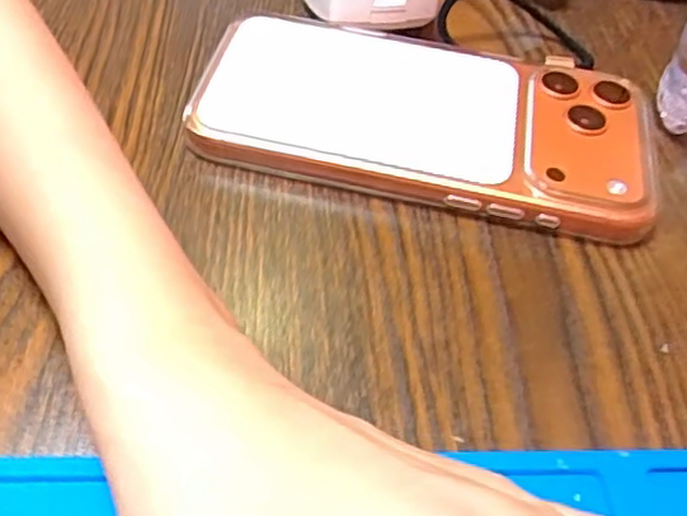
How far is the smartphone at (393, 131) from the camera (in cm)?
28.0
